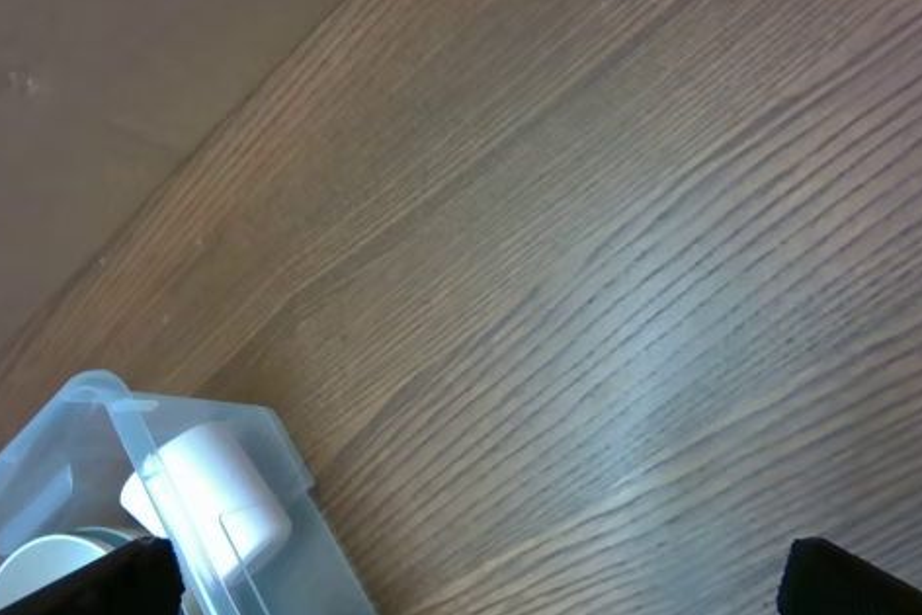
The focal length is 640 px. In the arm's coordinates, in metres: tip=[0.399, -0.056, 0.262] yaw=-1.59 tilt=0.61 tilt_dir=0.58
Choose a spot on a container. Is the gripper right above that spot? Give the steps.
Container: at (43, 491)
Where the gripper would land: (655, 437)
Error right in the image: about -0.352 m
Error up in the image: about -0.039 m
Image right, in the arm's axes = (cos(yaw), sin(yaw)) = (cos(-1.59), sin(-1.59)) = (-0.019, -1.000)
Image up, in the arm's axes = (-sin(yaw), cos(yaw)) = (1.000, -0.019)
Move = error right * image right + error up * image up = -0.352 * (-0.019, -1.000) + (-0.039) * (1.000, -0.019) = (-0.032, 0.353) m
Goal = tip + move = (0.399, -0.056) + (-0.032, 0.353) = (0.367, 0.297) m
Length of the move = sqrt((-0.032)^2 + 0.353^2) = 0.354 m
Lined up (within 0.02 m)? 0.354 >= 0.02, so no
